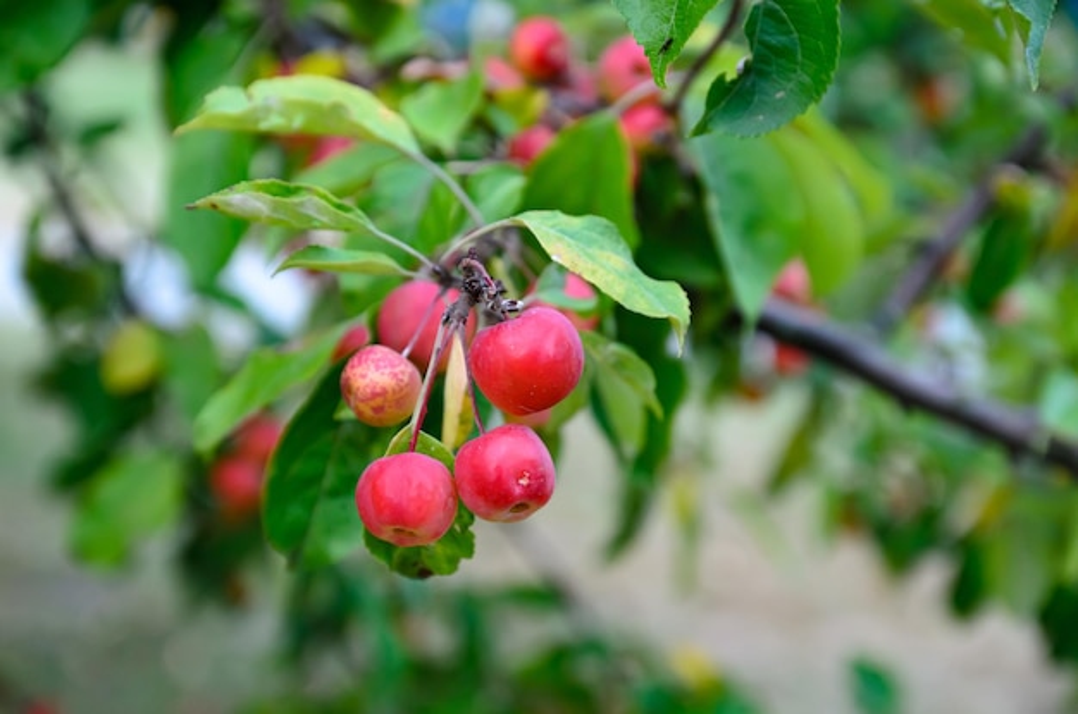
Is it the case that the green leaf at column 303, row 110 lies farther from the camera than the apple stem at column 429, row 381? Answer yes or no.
Yes.
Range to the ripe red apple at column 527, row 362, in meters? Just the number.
0.384
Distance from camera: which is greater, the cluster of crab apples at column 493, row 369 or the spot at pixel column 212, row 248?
spot at pixel column 212, row 248
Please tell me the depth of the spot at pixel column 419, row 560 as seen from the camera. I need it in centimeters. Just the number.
42.7
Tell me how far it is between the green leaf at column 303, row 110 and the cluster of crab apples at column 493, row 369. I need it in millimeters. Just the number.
120
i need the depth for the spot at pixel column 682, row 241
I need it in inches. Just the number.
23.0
